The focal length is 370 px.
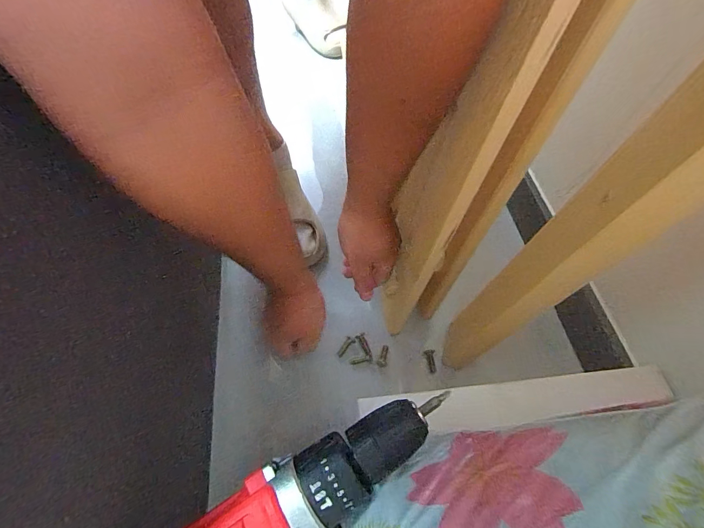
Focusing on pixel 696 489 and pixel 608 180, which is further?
pixel 608 180

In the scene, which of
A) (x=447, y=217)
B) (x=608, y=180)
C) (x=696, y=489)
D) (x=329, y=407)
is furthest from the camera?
(x=329, y=407)

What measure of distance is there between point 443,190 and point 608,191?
111 mm

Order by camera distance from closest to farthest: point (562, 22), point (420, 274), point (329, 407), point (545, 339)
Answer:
1. point (562, 22)
2. point (420, 274)
3. point (329, 407)
4. point (545, 339)

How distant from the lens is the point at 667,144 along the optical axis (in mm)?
187

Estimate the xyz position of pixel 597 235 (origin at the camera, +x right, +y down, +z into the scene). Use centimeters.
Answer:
(15.0, -1.8, 22.3)

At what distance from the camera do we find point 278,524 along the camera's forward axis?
0.679 feet

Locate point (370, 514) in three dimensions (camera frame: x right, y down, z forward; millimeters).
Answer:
(12, 155, 226)

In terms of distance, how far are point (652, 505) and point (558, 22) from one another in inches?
8.66

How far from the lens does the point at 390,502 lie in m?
0.22

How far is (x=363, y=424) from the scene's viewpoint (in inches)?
9.57

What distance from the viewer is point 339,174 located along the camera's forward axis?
1082mm

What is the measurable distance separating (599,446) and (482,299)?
0.741ft

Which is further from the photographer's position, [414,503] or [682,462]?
[414,503]

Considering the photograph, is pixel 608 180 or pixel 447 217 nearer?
pixel 608 180

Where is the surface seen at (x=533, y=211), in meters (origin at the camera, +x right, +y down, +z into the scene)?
(0.273, -0.079, 0.549)

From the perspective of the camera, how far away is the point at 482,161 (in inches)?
9.81

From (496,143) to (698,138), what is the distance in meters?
0.10

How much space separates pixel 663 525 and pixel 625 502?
1.5 centimetres

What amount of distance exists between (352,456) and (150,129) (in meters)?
0.22

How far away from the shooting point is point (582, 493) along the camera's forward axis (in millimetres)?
172

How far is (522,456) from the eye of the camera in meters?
0.21

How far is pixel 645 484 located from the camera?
0.526ft
